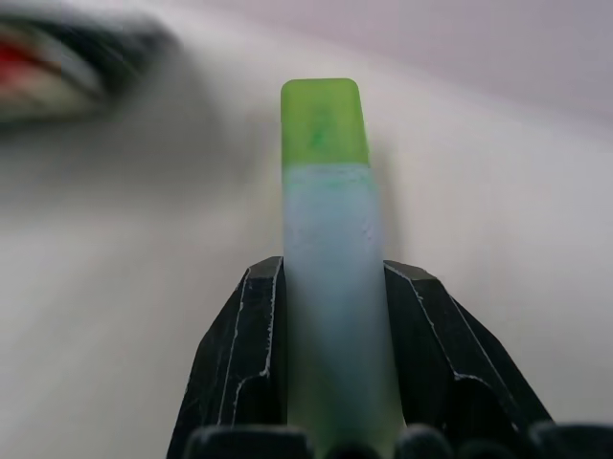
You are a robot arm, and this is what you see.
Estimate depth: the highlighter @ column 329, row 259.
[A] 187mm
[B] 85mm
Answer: [B]
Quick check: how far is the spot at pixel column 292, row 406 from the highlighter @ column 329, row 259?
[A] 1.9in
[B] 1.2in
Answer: [B]
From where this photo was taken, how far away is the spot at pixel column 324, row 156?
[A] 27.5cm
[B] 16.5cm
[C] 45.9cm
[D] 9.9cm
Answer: [D]
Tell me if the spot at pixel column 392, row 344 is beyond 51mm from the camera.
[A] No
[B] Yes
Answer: [B]
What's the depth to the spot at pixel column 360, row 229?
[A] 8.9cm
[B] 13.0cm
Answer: [A]
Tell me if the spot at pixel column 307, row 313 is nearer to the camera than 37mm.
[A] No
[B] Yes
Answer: [A]
